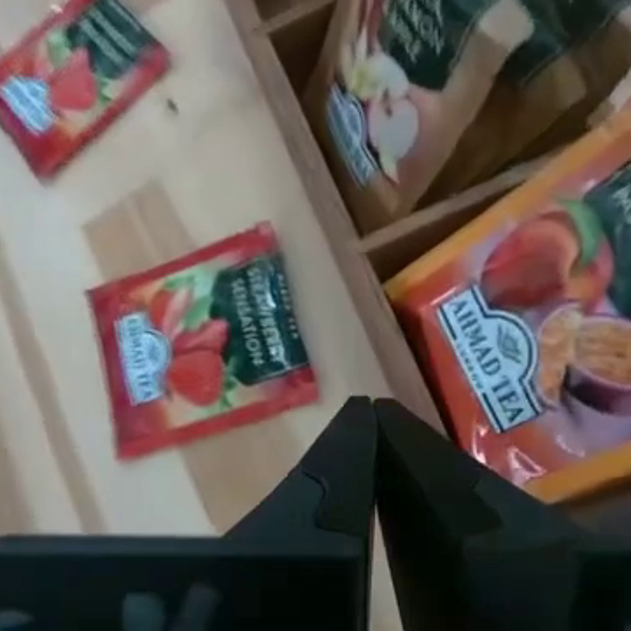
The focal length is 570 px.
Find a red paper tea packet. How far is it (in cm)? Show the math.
Pixel: (207, 368)
Edges: (105, 366), (292, 312)
Size in the image = sqrt((292 - 105)^2 + (366 - 312)^2) = 195 px
Actual size: about 6.9 cm
Depth = focal length * actual size / size in the image = 570 * 6.9 / 195 = 20.2 cm
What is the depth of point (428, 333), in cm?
14.6
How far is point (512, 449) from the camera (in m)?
0.132
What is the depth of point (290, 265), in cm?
19.8
